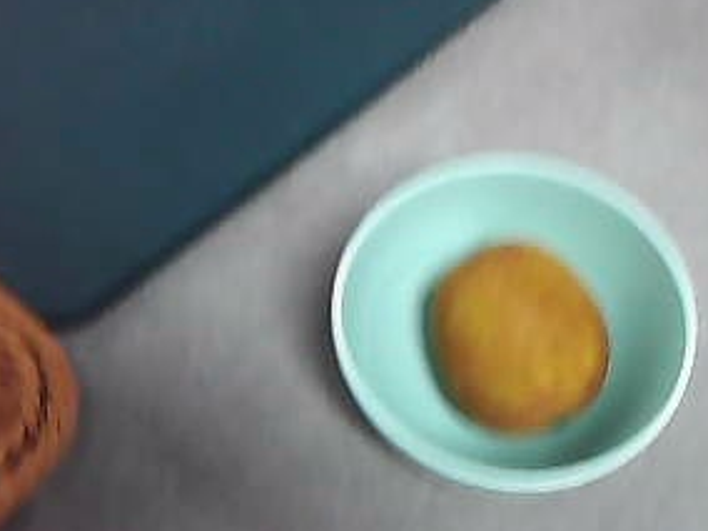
Question: Let me know the depth of the spot at pixel (664, 223).
1. 111.9 cm
2. 44.8 cm
3. 70.8 cm
Answer: 2

Question: What's the straight distance from the spot at pixel (664, 382) over to the spot at pixel (158, 63)?
1. 24.1 cm
2. 13.9 cm
3. 8.1 cm
4. 41.8 cm
Answer: 1

Question: Camera distance of the spot at pixel (442, 367)?
1. 9.9 cm
2. 15.7 cm
3. 40.0 cm
4. 25.1 cm
Answer: 3

